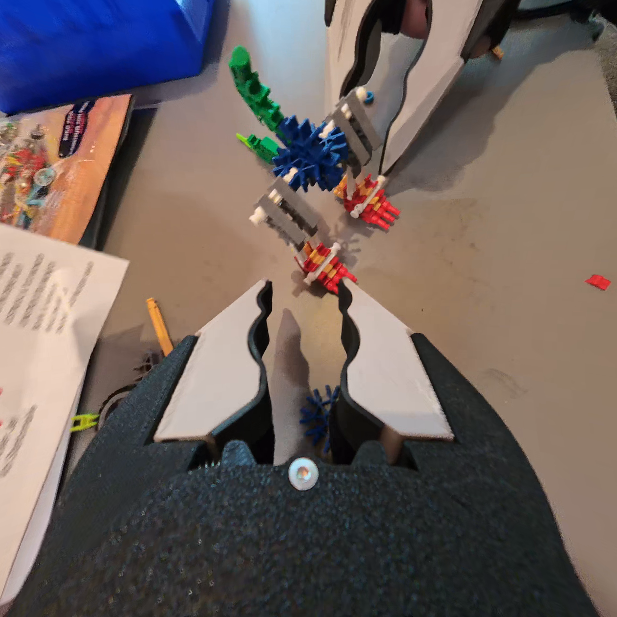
Of the construction-toy model at (310, 157) and the spot at pixel (533, 237), the one nearer the lens is the construction-toy model at (310, 157).
The camera sees the grey worktop at (467, 300) at a depth of 0.16 meters.
In this image, the depth of the spot at pixel (193, 607) is roughly 0.04 meters.
Measured from the camera, the spot at pixel (32, 477) is 0.09 meters away.
Measured from the camera, the spot at pixel (561, 22) is 0.21 meters away.
